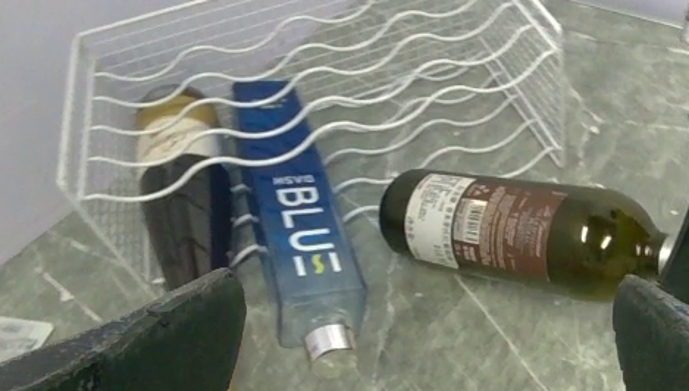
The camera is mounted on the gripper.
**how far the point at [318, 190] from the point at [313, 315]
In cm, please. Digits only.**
11.5

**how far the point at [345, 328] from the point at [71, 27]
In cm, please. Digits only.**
39.0

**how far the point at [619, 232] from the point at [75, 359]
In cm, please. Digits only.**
33.5

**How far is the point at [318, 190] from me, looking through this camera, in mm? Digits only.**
511

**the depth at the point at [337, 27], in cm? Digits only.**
79.8

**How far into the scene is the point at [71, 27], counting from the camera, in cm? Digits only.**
61.8

